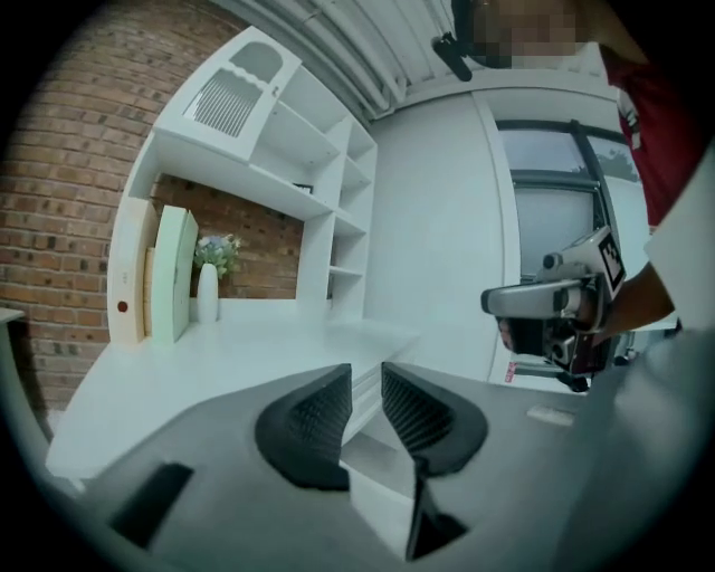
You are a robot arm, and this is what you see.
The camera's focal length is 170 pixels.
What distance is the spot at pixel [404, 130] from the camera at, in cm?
115.3

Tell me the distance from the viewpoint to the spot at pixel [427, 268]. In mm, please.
1037

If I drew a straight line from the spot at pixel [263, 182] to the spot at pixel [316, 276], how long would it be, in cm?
44.1

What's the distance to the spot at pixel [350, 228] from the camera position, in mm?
896

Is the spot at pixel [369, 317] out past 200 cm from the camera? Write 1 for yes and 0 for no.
0

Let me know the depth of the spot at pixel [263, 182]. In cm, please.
49.0

